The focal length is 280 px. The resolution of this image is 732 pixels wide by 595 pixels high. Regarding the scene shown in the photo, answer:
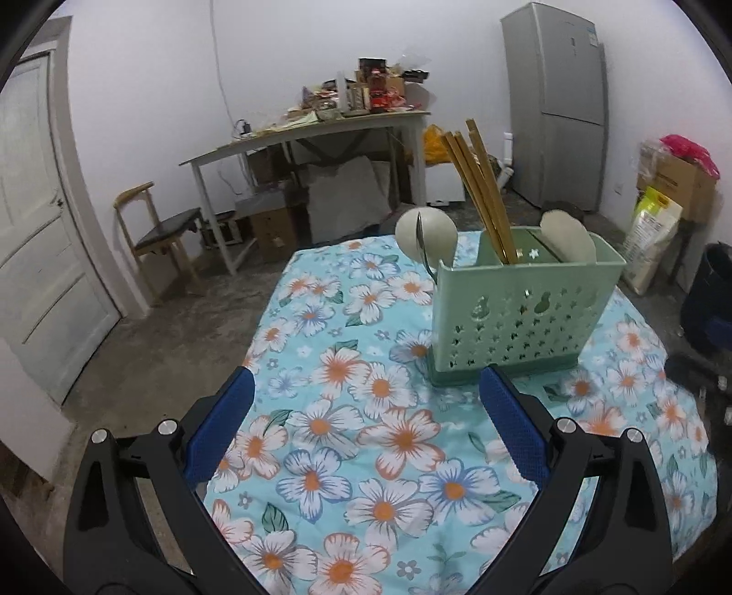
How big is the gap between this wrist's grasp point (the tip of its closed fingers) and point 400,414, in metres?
0.135

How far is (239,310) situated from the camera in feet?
4.067

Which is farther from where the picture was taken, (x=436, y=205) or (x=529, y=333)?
(x=436, y=205)

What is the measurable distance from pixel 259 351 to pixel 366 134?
6.287 feet

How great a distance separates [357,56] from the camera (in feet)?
5.552

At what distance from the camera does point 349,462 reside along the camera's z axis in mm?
208

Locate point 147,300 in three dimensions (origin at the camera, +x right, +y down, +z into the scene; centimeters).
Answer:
(-137.5, 5.8, 135.8)

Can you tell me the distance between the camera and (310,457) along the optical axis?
0.684ft

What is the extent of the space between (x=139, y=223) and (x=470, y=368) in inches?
73.50

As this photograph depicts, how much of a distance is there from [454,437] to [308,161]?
7.356ft

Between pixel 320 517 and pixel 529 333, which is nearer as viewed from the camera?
pixel 320 517

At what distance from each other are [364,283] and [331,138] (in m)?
1.892

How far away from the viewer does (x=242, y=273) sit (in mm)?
1517

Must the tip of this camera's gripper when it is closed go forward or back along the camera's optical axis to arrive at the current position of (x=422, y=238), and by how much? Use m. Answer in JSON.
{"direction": "forward", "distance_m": 0.098}

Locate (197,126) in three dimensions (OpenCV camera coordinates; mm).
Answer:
(-1378, -1335, 1670)

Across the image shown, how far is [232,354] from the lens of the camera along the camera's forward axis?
1.014 m

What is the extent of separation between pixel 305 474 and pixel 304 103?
7.127ft

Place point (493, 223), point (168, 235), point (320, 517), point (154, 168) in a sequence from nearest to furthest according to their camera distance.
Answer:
point (320, 517)
point (493, 223)
point (168, 235)
point (154, 168)

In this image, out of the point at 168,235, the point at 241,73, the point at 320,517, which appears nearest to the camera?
the point at 320,517

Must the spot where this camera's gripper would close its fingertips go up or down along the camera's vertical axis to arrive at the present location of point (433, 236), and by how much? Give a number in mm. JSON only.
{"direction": "up", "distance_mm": 82}

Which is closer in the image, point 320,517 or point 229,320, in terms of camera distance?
point 320,517

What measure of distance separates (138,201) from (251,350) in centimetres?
165.8

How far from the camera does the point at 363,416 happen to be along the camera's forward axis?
0.238 meters

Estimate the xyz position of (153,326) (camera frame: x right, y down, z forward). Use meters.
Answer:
(-1.195, 0.192, 1.225)

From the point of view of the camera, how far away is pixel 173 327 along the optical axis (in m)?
1.199

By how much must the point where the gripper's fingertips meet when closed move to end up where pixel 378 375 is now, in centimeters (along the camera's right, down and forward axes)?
(1.0, 4.9, 14.2)

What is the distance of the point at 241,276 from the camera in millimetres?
1498
